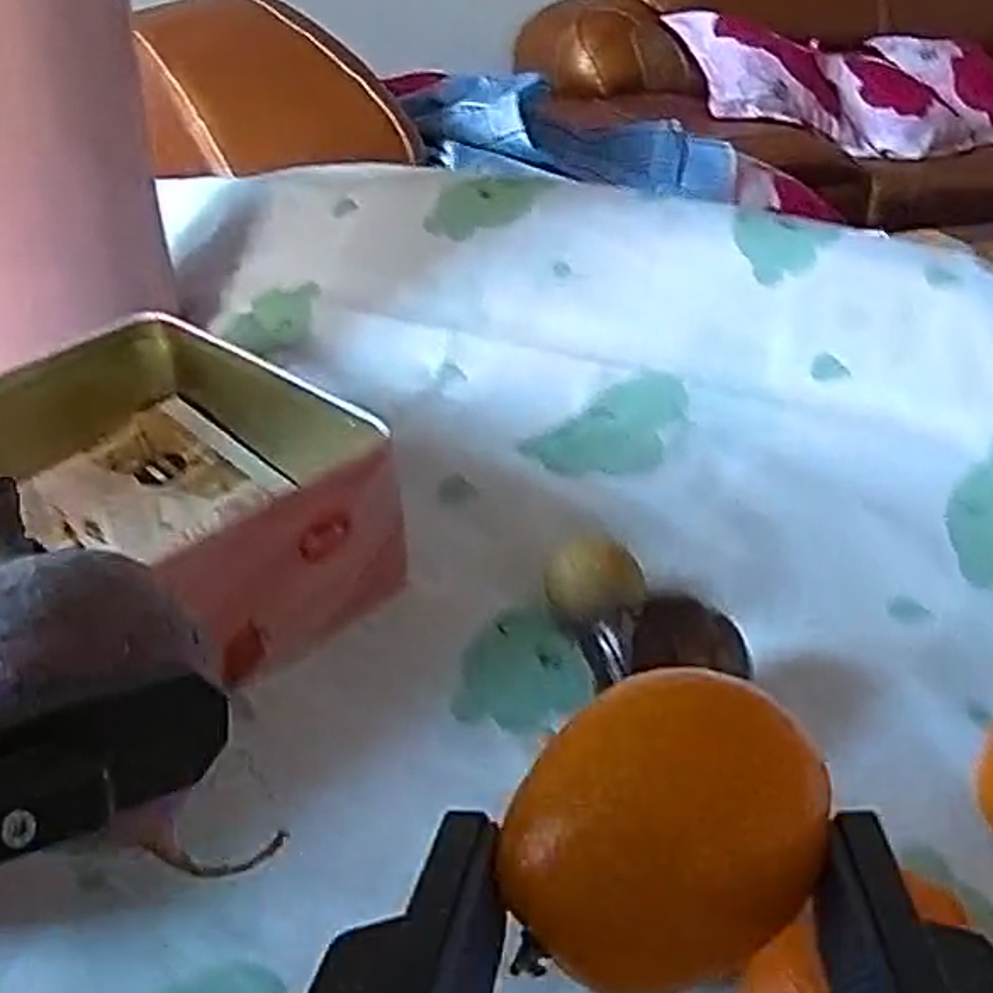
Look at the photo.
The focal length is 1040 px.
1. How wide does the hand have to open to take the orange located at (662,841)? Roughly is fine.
~37 millimeters.
